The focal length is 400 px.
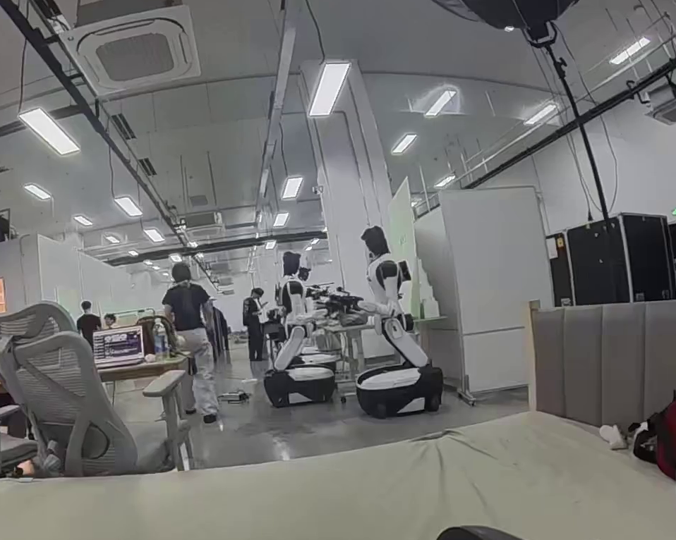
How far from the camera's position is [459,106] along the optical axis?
7690mm

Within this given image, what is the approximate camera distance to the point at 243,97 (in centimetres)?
675.1

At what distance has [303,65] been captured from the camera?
6.30m

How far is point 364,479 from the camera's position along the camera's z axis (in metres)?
0.92

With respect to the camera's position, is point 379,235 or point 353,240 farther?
point 353,240

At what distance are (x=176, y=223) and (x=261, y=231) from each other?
179.1cm

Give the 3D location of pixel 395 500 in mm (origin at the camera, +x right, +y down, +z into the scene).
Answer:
(155, 489, 794)

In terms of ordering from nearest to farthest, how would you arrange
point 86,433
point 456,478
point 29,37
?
point 456,478 → point 86,433 → point 29,37

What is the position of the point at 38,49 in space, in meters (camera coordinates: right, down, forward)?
(-2.383, -2.123, 2.550)

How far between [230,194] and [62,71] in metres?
5.41

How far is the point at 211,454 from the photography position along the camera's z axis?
255.1 cm

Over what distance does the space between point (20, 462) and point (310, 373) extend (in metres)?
2.94

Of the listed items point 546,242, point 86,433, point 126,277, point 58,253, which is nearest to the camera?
point 86,433

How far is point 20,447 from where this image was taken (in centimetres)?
125.3

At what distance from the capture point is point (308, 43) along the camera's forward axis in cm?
577.4

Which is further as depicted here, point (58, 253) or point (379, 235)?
point (58, 253)

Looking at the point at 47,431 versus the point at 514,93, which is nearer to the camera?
the point at 47,431

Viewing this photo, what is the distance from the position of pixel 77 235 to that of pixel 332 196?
5137mm

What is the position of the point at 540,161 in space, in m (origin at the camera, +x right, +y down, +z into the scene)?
(4.304, -2.304, 7.788)

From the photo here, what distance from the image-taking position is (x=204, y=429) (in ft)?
10.68

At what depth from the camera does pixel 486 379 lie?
3.36 m

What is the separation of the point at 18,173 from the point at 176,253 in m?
3.73

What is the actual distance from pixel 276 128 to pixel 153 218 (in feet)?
10.71
